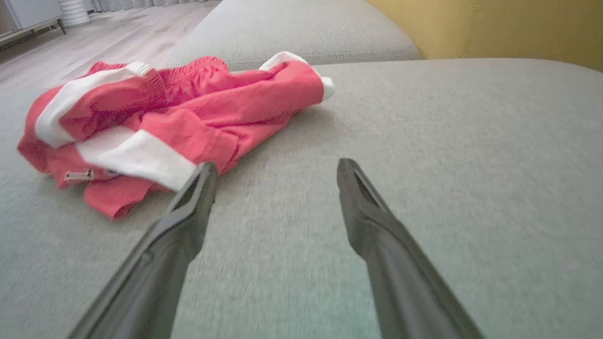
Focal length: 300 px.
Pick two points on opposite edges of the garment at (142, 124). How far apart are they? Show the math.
True size: about 24.3 cm
Edge pixels: (37, 169), (301, 59)
Size in pixels = sqrt((301 - 37)^2 + (169 - 59)^2) = 286 px
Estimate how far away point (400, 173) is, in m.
0.218
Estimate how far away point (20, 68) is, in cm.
197.8
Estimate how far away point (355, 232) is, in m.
0.086
